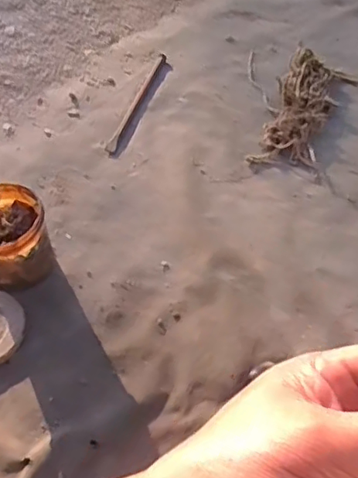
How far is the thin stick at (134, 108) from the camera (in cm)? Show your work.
Opposite edges: (166, 55), (107, 153)
Actual size ≈ 22.6 cm
Apparent size = √((166 - 107)² + (153 - 55)²) = 114 px
Focal length ≈ 580 px
Depth = focal length × actual size / apparent size = 580 × 22.6 / 114 = 115.0 cm
